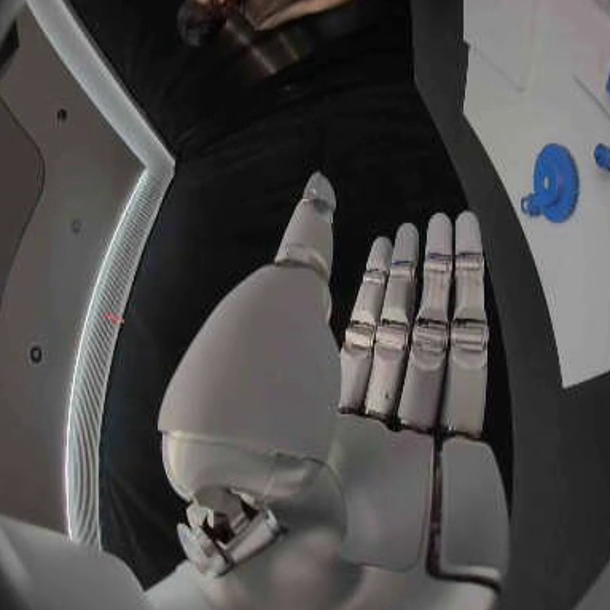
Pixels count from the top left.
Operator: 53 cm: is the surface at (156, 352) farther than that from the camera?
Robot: yes
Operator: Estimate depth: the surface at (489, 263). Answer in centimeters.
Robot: 28.1 cm
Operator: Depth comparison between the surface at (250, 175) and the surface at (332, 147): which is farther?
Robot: the surface at (250, 175)
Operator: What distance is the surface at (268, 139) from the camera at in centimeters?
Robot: 108.2 cm
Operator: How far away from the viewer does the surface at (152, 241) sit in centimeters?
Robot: 129.7 cm
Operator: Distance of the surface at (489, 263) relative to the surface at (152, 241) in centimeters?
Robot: 175.6 cm
